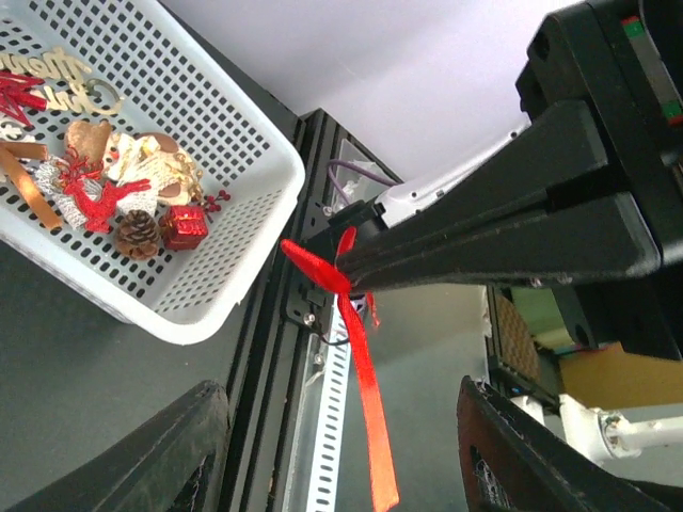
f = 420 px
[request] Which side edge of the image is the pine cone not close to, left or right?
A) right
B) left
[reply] A
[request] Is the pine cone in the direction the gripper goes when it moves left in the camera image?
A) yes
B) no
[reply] A
